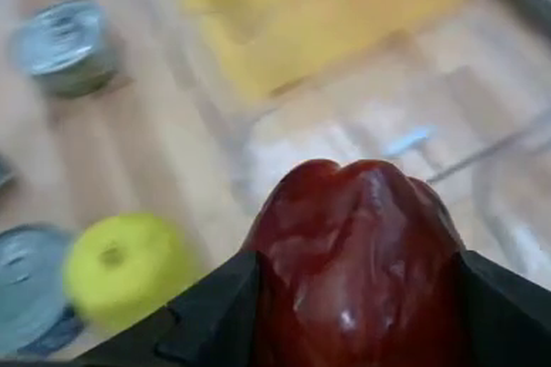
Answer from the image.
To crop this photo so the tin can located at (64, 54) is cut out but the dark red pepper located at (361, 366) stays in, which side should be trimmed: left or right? Left.
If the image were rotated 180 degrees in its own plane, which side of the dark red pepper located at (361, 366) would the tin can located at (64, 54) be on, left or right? Right.
